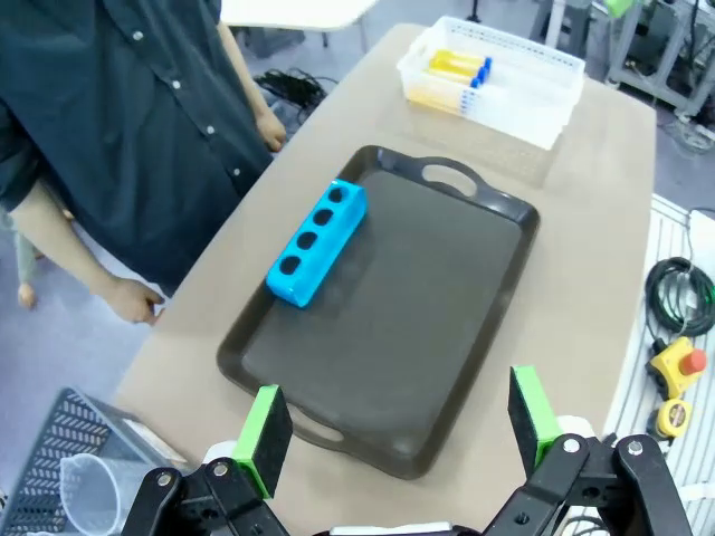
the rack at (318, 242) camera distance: 19.2in
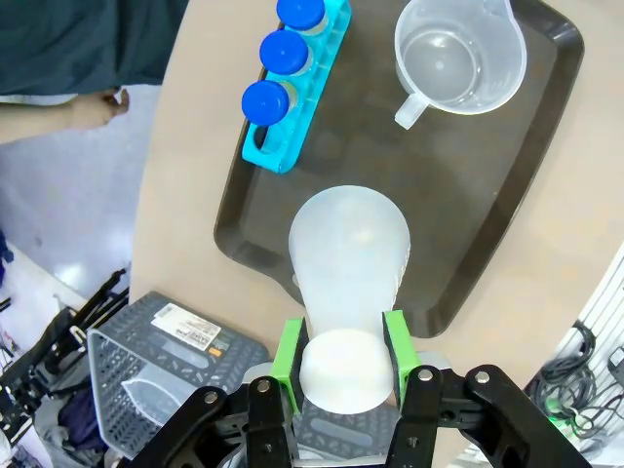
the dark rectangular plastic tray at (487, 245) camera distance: 13.4in
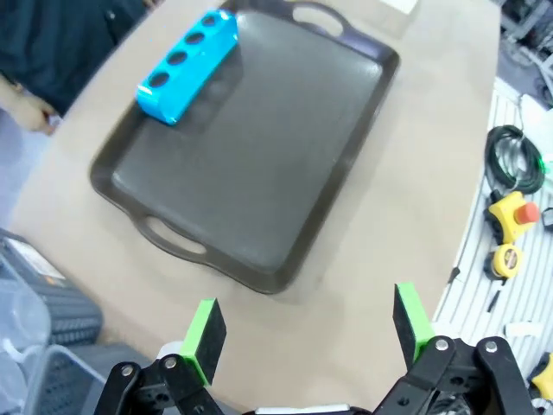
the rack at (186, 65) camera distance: 13.6in
